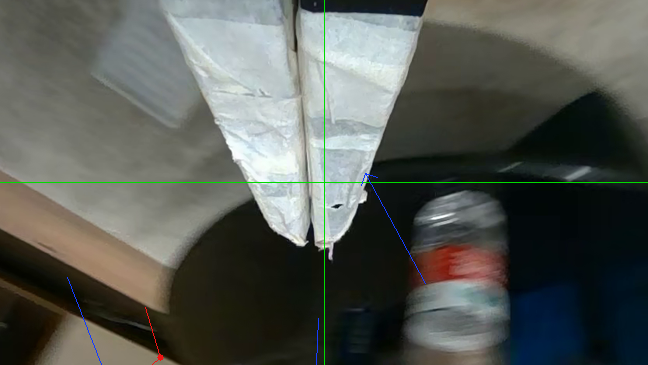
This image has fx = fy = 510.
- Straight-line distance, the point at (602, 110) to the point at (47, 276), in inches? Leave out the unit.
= 67.9
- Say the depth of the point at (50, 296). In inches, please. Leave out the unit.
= 71.1
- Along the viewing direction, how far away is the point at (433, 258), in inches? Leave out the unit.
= 15.7
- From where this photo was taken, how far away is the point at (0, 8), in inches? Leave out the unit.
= 38.2
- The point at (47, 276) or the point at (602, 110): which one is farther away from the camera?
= point at (47, 276)
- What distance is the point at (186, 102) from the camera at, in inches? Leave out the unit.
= 40.6
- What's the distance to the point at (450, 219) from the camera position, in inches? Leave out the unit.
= 16.7
